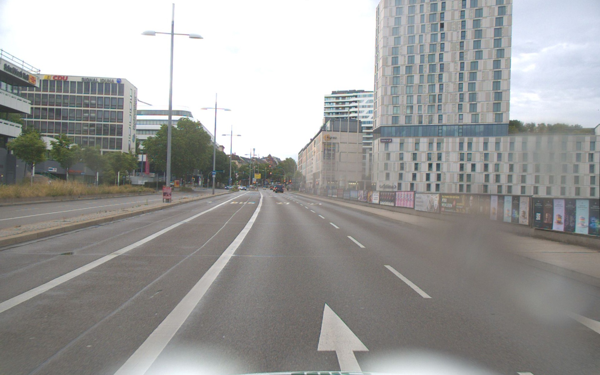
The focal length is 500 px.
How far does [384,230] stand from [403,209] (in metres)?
12.4

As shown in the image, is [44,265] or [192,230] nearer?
[44,265]

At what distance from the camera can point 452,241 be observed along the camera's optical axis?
587 inches

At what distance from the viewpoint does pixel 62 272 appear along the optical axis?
9041mm

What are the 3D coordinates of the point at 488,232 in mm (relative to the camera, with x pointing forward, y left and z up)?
(15984, -5807, -1456)

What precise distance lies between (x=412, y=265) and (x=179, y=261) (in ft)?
15.6

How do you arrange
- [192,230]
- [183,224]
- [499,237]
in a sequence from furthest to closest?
[183,224] > [192,230] > [499,237]

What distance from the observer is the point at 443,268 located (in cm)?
964

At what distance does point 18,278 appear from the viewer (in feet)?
26.9

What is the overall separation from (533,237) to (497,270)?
233 inches

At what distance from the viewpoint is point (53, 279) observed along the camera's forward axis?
8240 millimetres

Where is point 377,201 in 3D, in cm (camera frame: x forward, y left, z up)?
(3600, -521, -117)

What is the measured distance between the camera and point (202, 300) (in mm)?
6792

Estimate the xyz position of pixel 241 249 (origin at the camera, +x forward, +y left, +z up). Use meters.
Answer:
(12.18, 1.54, -1.50)

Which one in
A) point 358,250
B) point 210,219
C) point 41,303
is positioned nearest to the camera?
point 41,303

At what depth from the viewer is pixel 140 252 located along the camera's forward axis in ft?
38.1

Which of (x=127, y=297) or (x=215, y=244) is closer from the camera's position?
(x=127, y=297)

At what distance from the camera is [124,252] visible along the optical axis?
11.6m

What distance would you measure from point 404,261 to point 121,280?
5.61 m

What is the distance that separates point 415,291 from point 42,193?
42.8m

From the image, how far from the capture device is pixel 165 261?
33.4 feet

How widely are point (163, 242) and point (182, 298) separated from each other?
7.02 metres
